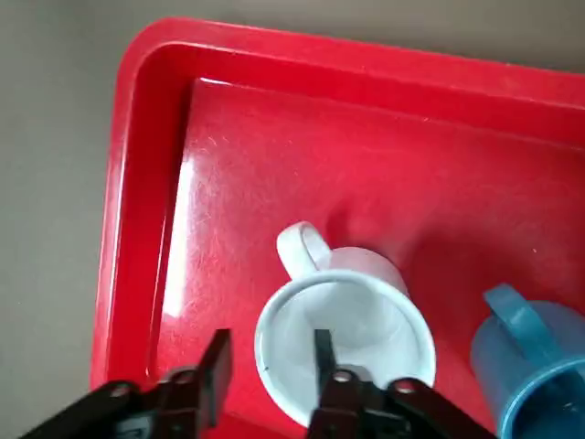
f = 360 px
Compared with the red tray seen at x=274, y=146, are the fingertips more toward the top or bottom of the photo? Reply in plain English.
The fingertips are closer to the bottom edge than the red tray seen at x=274, y=146.
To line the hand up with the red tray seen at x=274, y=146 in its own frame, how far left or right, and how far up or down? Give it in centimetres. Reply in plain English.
It's 0.3 centimetres to the left and 9.2 centimetres up in the gripper's frame.
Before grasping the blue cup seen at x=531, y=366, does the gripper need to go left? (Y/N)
N
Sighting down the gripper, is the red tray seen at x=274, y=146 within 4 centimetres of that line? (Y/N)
N
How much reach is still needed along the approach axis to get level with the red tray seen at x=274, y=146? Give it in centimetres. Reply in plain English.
About 6.6 centimetres along the axis.
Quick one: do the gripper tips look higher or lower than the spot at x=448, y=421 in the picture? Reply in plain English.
The gripper tips are higher in the picture.
